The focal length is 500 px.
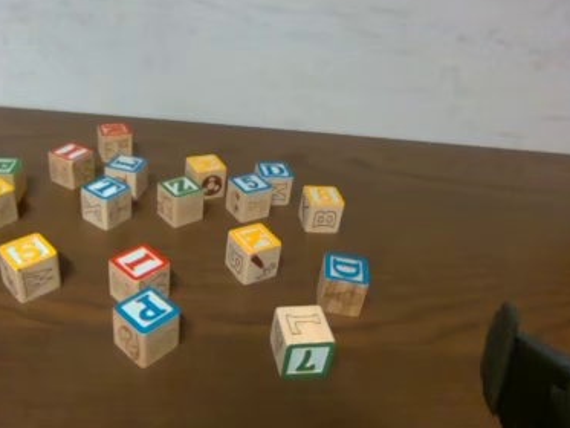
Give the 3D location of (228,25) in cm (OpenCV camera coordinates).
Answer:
(-6.5, -21.5, 55.6)

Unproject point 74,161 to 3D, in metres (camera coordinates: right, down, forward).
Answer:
(-0.189, -0.047, 0.425)

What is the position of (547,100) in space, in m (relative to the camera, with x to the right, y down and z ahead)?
(0.329, -0.144, 0.658)

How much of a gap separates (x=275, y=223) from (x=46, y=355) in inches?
8.81

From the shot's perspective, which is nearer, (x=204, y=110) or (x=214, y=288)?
(x=214, y=288)

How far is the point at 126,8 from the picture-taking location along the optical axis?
1.739 feet

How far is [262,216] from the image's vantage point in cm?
44.7

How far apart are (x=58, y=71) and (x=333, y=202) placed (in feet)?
1.207

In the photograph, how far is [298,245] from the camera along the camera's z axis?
426 mm

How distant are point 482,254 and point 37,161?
16.93 inches

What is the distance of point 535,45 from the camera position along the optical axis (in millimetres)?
618

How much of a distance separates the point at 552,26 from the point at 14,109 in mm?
648

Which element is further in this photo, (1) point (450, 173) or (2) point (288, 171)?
(1) point (450, 173)

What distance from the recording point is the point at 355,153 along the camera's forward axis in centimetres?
60.2

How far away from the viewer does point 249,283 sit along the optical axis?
372 millimetres

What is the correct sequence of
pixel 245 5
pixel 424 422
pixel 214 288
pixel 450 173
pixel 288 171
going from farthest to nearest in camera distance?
pixel 450 173, pixel 245 5, pixel 288 171, pixel 214 288, pixel 424 422

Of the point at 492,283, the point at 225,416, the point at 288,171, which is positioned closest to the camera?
the point at 225,416

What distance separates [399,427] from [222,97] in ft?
1.411

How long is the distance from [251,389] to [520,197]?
405 mm

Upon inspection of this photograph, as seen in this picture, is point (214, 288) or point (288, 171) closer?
point (214, 288)

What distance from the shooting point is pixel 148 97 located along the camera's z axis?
58.8 centimetres

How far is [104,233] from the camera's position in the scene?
1.296 ft

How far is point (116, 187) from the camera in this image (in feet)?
1.292
